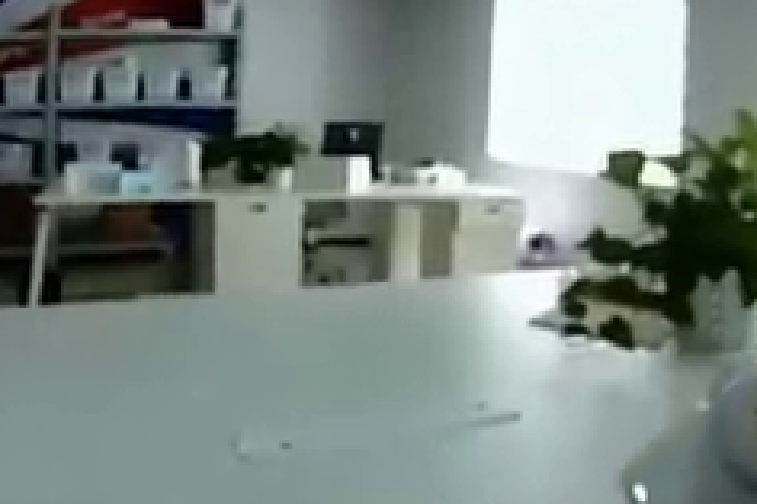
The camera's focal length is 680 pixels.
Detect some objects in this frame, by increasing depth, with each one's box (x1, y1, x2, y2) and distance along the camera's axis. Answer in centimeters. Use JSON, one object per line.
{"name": "white desk", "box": [26, 186, 523, 308], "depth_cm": 299.7}
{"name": "green potted plant", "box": [202, 125, 308, 189], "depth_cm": 340.1}
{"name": "black computer monitor", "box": [321, 122, 382, 164], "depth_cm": 378.5}
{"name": "white office chair", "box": [302, 202, 385, 286], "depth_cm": 439.0}

